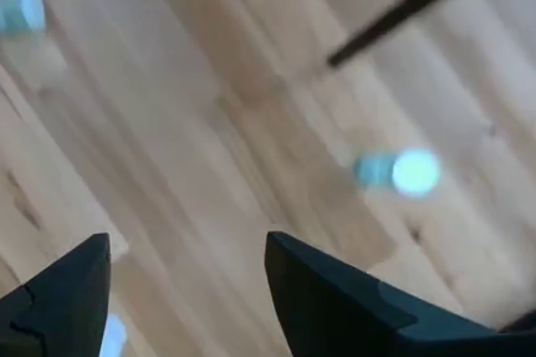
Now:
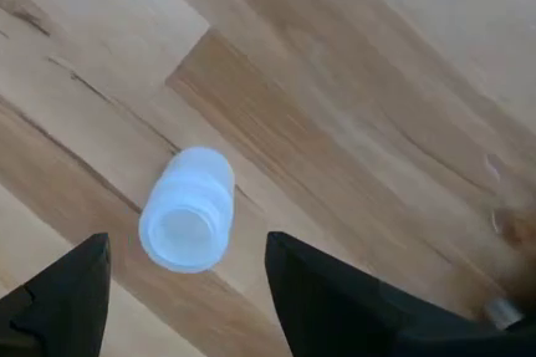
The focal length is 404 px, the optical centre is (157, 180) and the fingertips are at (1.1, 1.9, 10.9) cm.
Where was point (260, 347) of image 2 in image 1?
out of view
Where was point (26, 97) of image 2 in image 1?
[19, 264]
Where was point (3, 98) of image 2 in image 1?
[3, 260]
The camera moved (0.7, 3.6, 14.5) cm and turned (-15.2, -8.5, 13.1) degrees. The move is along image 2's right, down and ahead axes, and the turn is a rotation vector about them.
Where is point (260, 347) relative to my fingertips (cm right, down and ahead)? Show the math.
In image 1: out of view, so can't triangulate
Depth: about 22.3 cm
Right of the camera = (x - centre x) * depth / focal length = (260 - 157) * 22.3 / 404 = 5.7 cm
Down from the camera = (y - centre y) * depth / focal length = (347 - 180) * 22.3 / 404 = 9.2 cm
From the fingertips = (right, down, depth) - fingertips = (5.7, 9.2, 22.3) - (1.1, 1.9, 10.9) = (4.6, 7.3, 11.4) cm
Would closing now pinch that exact spot? no
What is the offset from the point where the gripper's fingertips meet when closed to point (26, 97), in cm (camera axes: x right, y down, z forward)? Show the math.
In image 1: (19, 264)
Lens distortion: small
Without the rotation = (19, 264) rotated by (15.2, 8.5, -13.1) degrees = (95, 176)
Parallax in y = 176 - 97 = 79 px
Pixels from centre = 176 - 180 = -4 px
Depth = (focal length * move down - pixels from centre * move ahead) / parallax = (404 * 3.6 - (-4) * 14.5) / 79 = (1454.4 - (-58)) / 79 = 1512.4 / 79 = 19.1 cm
Right of the camera = (x - centre x) * depth / focal length = (26 - 157) * 19.1 / 404 = -6.2 cm
Down from the camera = (y - centre y) * depth / focal length = (97 - 180) * 19.1 / 404 = -3.9 cm
From the fingertips = (right, down, depth) - fingertips = (-6.2, -3.9, 19.1) - (1.1, 1.9, 10.9) = (-7.3, -5.8, 8.2) cm
Would closing now pinch that exact spot? no
